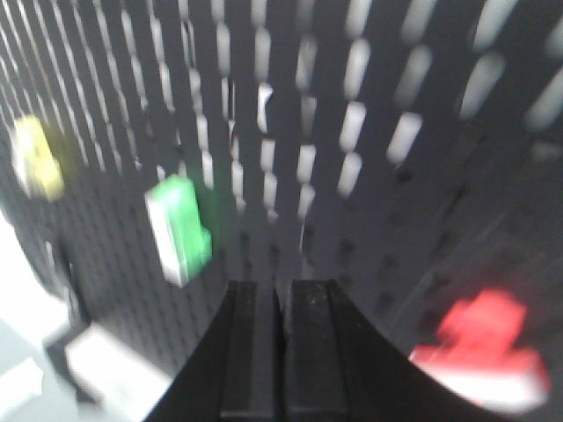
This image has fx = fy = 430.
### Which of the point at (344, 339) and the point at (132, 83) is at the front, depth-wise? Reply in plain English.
The point at (344, 339), by the look of it.

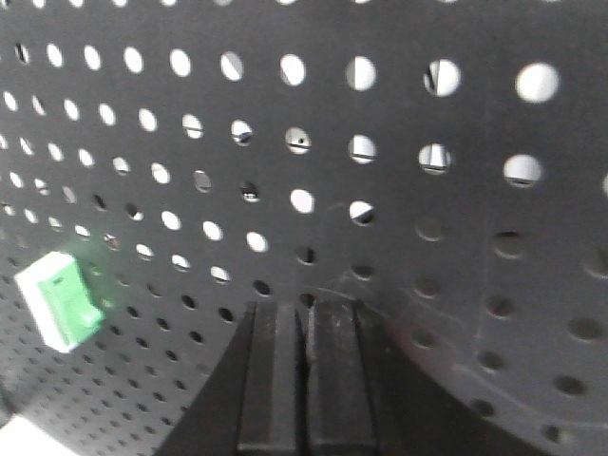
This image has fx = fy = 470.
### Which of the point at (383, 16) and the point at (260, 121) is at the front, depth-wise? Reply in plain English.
The point at (383, 16), by the look of it.

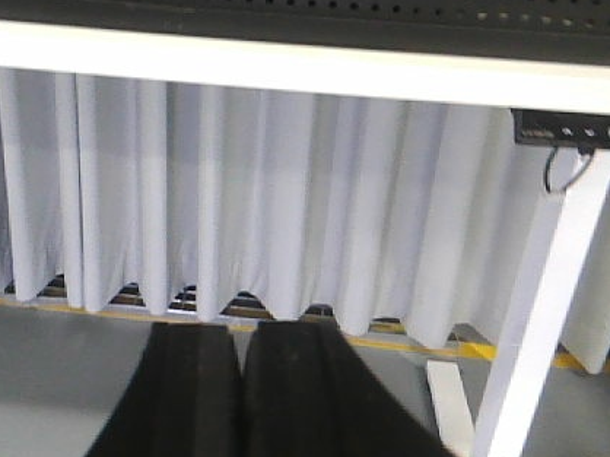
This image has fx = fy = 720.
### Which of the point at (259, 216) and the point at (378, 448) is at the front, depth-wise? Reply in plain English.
The point at (378, 448), by the look of it.

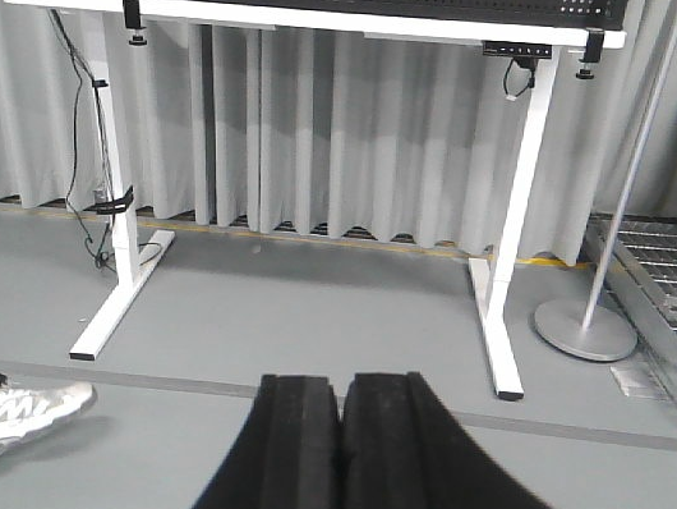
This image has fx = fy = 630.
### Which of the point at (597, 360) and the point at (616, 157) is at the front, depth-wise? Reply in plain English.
The point at (597, 360), by the look of it.

